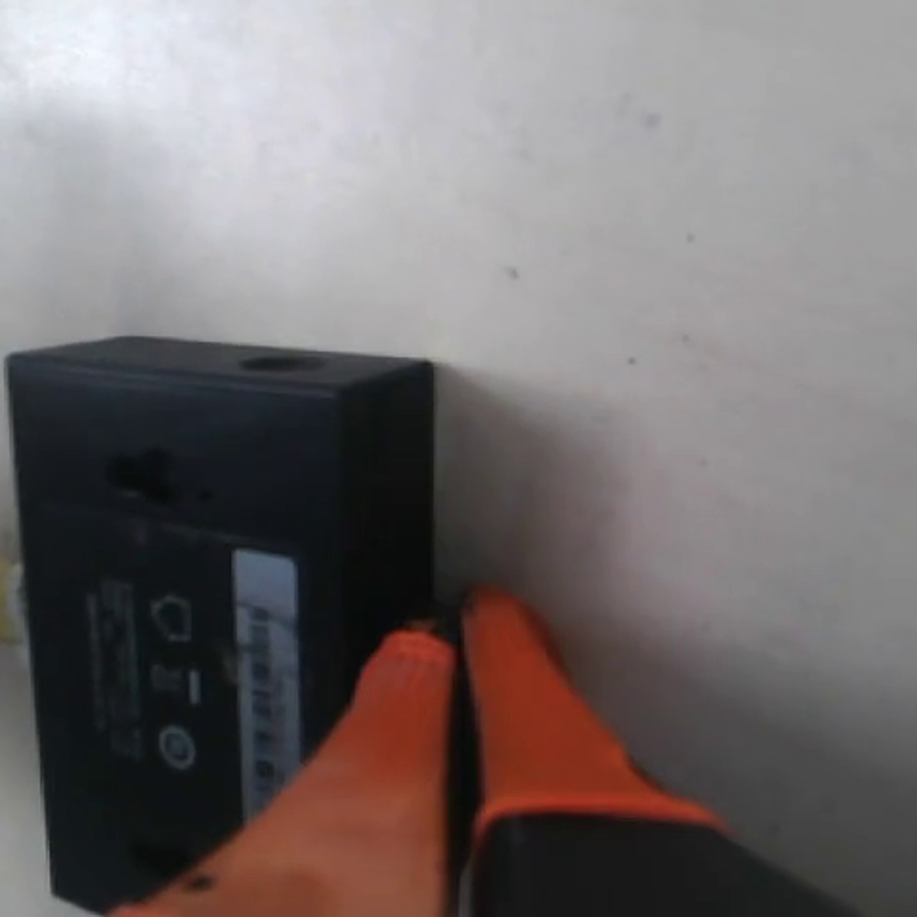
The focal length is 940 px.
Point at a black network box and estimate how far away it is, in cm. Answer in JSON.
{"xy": [228, 501], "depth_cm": 11.6}
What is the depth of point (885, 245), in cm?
10.2
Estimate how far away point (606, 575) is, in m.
0.123
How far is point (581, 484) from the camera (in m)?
0.122
